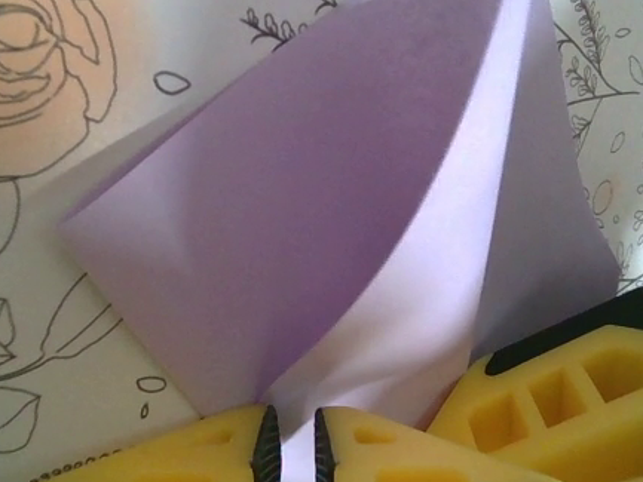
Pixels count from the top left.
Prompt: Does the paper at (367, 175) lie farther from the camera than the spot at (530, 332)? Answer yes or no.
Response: No.

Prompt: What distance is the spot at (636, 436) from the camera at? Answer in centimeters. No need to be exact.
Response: The spot at (636, 436) sits about 10 cm away.

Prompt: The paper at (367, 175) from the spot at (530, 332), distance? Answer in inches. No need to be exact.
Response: Roughly 3 in.

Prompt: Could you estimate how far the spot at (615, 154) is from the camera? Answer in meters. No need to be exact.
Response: 0.15 m or so.

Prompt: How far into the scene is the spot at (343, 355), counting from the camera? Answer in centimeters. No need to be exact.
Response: Roughly 10 cm from the viewpoint.

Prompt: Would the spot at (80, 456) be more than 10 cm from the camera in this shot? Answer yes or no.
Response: No.

